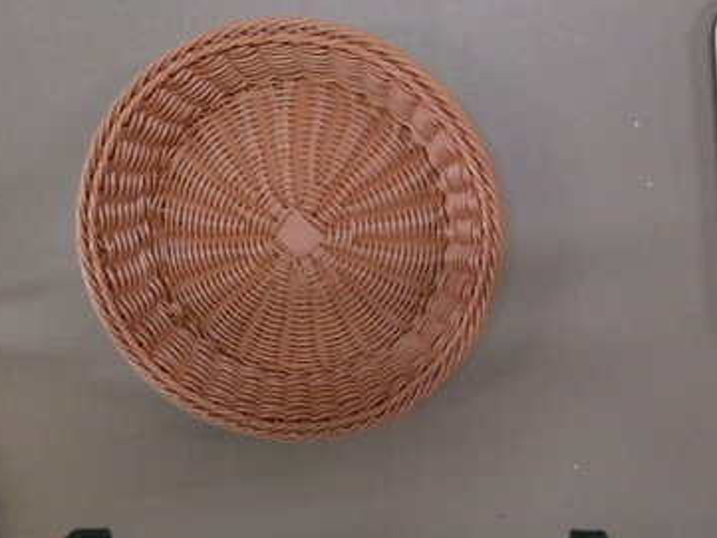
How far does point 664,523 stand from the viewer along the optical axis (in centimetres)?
61.8

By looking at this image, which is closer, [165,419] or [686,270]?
[686,270]

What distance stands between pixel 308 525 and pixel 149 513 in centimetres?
13.3

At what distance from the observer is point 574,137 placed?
560 mm

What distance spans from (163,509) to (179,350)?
0.156m

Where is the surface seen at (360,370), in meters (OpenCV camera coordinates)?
(0.002, 0.077, 0.583)

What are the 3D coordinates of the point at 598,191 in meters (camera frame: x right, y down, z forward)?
(0.179, -0.058, 0.567)

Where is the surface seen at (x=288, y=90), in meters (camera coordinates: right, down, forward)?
(-0.049, -0.127, 0.556)

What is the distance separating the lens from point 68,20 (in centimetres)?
56.9

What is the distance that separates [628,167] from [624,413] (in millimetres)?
195

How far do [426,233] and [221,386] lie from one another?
19.0cm

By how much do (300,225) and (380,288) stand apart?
2.96 inches

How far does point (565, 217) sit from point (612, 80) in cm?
10.4

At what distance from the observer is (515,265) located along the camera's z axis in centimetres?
58.2

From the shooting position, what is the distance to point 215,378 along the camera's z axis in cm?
58.0

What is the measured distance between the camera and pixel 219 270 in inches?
23.05

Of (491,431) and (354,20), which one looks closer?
(354,20)

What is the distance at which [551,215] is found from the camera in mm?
573

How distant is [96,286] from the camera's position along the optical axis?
21.64 inches

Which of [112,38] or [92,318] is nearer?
[112,38]

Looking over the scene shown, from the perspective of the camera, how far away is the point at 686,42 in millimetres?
541
